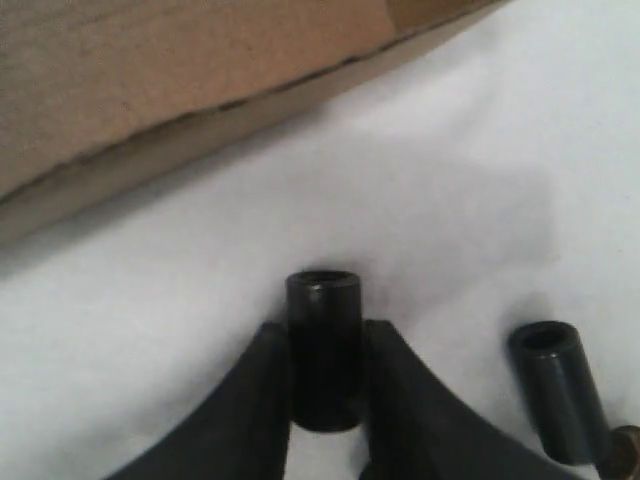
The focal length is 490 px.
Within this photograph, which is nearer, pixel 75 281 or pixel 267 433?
pixel 267 433

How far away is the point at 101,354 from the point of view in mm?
113

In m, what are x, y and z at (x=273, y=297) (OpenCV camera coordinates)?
(-0.012, 0.020, 0.122)

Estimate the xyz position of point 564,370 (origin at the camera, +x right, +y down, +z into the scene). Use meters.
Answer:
(0.062, 0.039, 0.128)

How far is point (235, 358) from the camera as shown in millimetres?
121

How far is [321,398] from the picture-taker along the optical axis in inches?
4.10

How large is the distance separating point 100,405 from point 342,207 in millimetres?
73

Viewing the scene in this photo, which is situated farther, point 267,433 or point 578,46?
point 578,46

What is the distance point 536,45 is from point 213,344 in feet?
0.378

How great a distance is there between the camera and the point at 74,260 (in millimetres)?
110

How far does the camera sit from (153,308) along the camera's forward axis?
0.115 meters

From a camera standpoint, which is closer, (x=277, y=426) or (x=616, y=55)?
(x=277, y=426)

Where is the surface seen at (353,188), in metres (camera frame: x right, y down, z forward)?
(0.008, -0.008, 0.125)

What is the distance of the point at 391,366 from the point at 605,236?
91mm

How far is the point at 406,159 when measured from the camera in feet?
0.421

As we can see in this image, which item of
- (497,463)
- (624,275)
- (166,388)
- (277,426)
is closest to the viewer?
(497,463)

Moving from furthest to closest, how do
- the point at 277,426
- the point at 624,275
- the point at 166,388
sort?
the point at 624,275, the point at 166,388, the point at 277,426

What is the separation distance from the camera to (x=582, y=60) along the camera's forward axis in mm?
139

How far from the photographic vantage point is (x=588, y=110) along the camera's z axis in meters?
0.140

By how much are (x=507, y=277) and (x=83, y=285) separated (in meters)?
0.109

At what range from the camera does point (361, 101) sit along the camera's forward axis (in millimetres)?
124

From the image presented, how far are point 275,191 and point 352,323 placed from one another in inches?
1.46

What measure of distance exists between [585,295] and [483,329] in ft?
0.111
